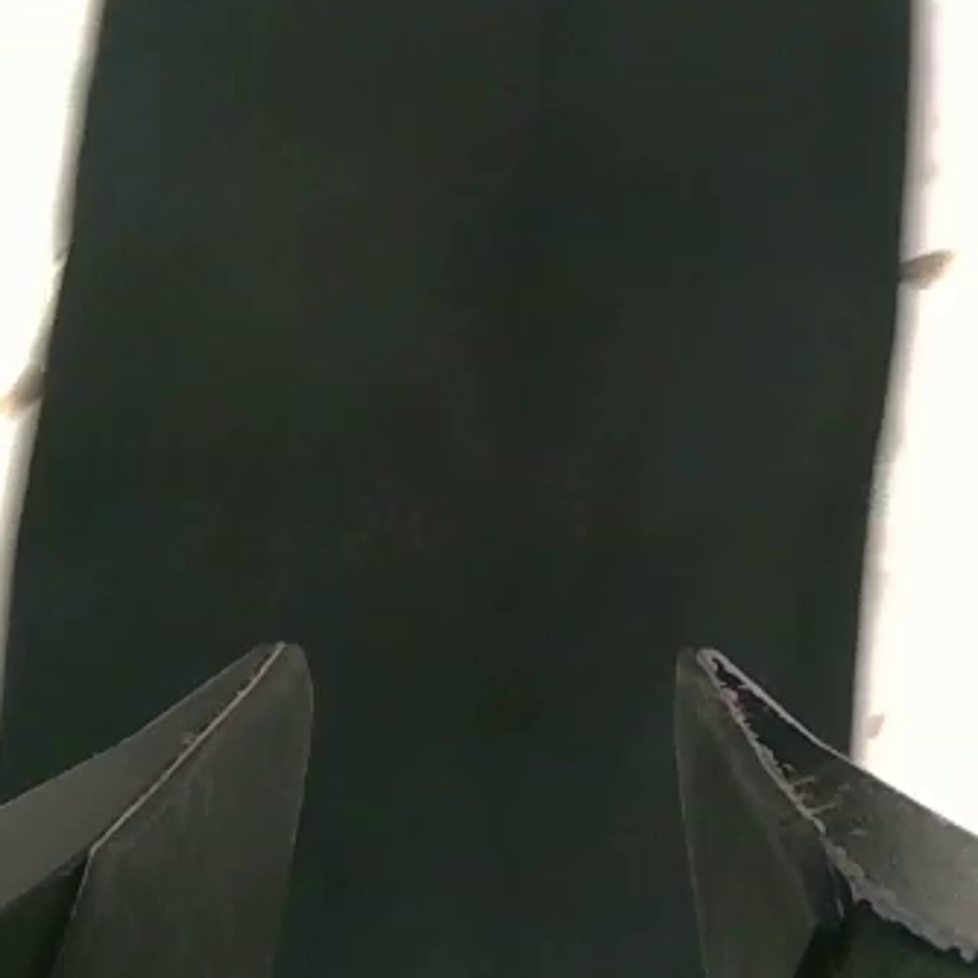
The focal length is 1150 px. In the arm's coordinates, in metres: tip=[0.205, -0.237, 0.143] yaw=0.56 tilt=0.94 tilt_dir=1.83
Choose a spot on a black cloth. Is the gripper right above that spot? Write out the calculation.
Black cloth: at (469, 352)
Spot straight below the gripper: (290, 607)
Error right in the picture ≈ 0.044 m
Error up in the picture ≈ 0.064 m
Picture right, in the arm's axes = (cos(yaw), sin(yaw)) = (cos(0.56), sin(0.56)) = (0.847, 0.531)
Picture up, in the arm's axes = (-sin(yaw), cos(yaw)) = (-0.531, 0.847)
Move = error right × picture right + error up × picture up = 0.044 × (0.847, 0.531) + 0.064 × (-0.531, 0.847) = (0.003, 0.078) m
Goal = tip + move = (0.205, -0.237) + (0.003, 0.078) = (0.208, -0.159) m
Length of the move = √(0.003² + 0.078²) = 0.078 m
Lined up (within 0.02 m)? 0.078 ≥ 0.02, so no
